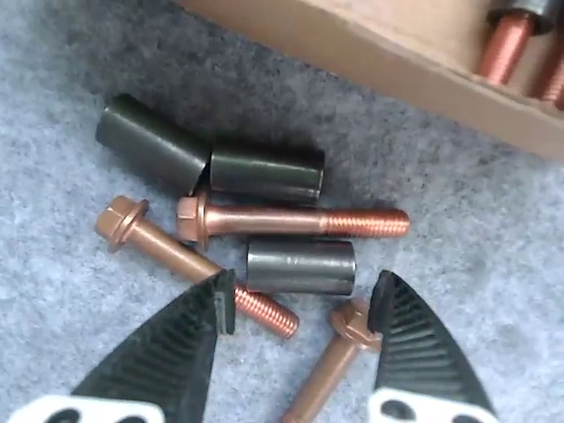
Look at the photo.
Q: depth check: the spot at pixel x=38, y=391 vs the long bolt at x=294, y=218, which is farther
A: The spot at pixel x=38, y=391.
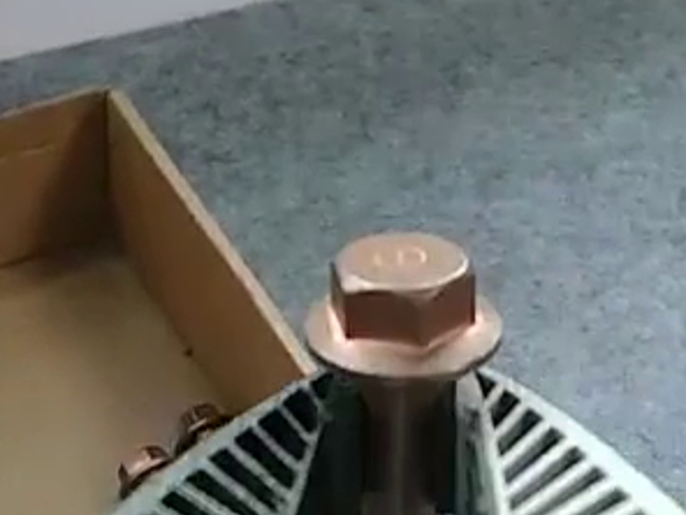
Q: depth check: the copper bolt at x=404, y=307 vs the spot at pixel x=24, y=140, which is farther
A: The spot at pixel x=24, y=140.
